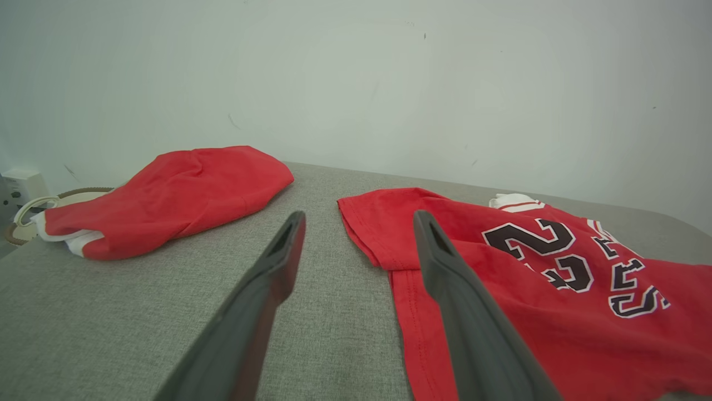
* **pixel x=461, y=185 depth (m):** 0.460
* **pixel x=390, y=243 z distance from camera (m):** 0.257
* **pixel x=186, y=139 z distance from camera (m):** 0.619
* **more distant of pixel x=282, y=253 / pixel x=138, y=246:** pixel x=138, y=246
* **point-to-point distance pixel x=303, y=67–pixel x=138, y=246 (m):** 0.445
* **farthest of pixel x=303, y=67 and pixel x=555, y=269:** pixel x=303, y=67
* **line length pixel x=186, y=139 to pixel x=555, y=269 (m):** 0.714
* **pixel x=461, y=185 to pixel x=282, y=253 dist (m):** 0.429
